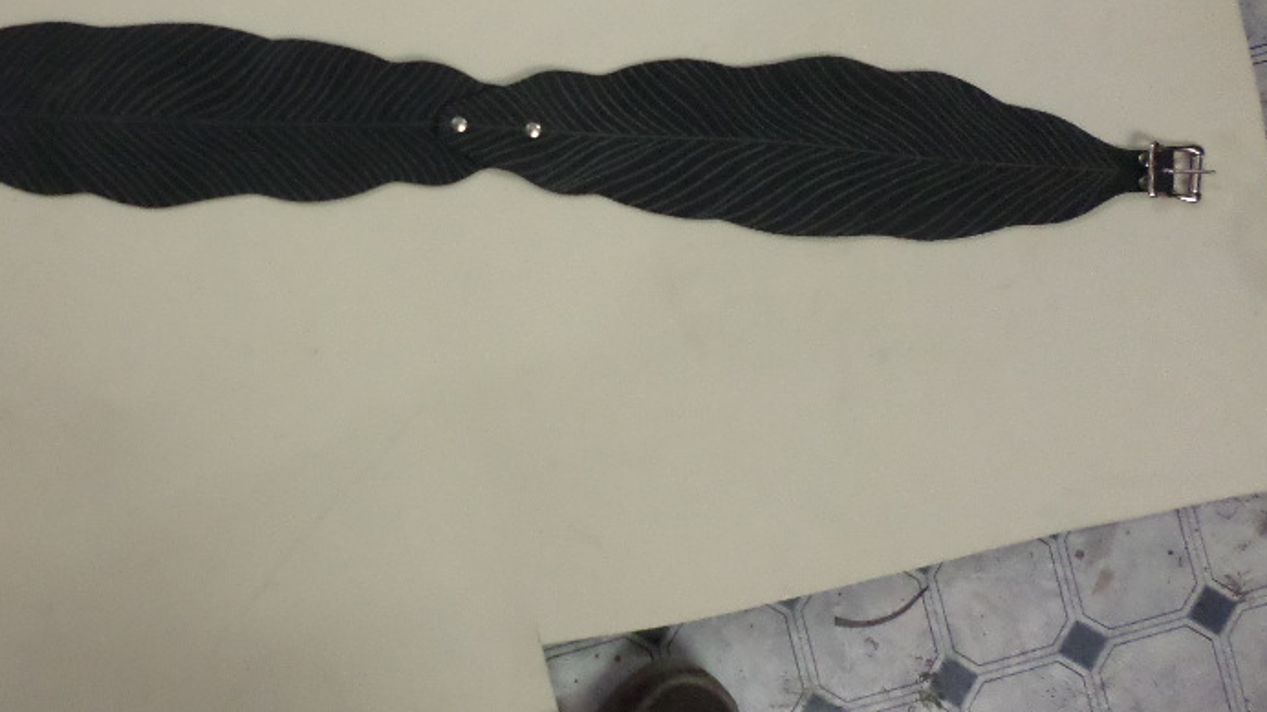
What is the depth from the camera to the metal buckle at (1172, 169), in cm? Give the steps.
Edges: (1143, 172), (1204, 172)
Physical size across the line of sight ≈ 4.6 cm
Size in the image = 1204 - 1143 = 61 px
Focal length ≈ 1350 px
Distance from the camera = focal length · physical size / size in the image = 1350 · 4.6 / 61 = 101.8 cm
